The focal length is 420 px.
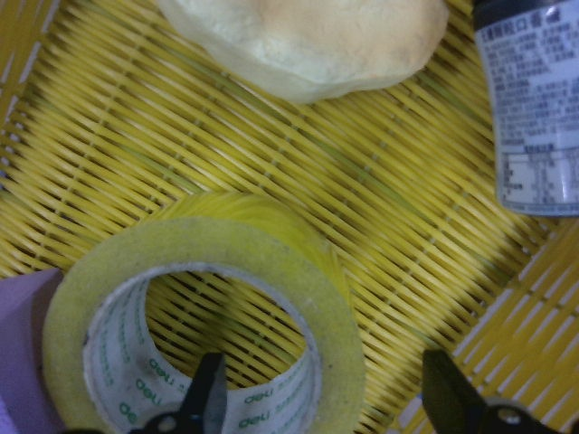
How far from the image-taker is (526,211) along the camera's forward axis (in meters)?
0.134

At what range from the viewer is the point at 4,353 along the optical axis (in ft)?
0.451

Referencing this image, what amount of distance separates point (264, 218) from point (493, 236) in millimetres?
99

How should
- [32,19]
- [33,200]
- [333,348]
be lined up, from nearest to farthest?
1. [333,348]
2. [32,19]
3. [33,200]

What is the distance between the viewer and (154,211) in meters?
0.177

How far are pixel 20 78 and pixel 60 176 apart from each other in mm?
41

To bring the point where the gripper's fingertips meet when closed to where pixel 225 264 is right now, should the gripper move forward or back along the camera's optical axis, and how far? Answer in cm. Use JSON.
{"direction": "back", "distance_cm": 2.8}

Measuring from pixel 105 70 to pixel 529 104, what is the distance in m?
0.152

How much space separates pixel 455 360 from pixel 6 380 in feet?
0.574

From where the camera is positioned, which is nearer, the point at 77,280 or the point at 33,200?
the point at 77,280

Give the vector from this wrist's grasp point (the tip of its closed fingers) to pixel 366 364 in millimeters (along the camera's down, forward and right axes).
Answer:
(10, 33, 23)

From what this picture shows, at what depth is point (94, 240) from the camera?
0.184 m

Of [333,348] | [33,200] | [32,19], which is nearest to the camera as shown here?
[333,348]

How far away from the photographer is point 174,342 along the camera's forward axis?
7.67 inches

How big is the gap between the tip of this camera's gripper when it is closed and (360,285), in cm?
4.2

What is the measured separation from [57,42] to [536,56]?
170 millimetres

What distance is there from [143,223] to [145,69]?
2.74 inches

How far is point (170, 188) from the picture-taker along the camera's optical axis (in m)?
0.177

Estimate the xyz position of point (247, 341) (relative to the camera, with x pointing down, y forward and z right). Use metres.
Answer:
(0.056, 0.193, -0.020)

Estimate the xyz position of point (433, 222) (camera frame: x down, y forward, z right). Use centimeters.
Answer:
(0.2, 17.6, 6.0)

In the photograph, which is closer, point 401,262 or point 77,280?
point 77,280

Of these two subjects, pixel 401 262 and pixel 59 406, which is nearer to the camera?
pixel 59 406

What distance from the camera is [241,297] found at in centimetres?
18.8

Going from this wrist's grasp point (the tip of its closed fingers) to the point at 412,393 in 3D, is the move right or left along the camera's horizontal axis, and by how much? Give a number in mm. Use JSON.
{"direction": "right", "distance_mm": 29}

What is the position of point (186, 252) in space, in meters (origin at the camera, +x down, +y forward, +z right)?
(0.011, 0.134, -0.033)

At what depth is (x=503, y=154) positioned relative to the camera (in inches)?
5.45

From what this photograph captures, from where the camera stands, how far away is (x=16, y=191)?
17.9 centimetres
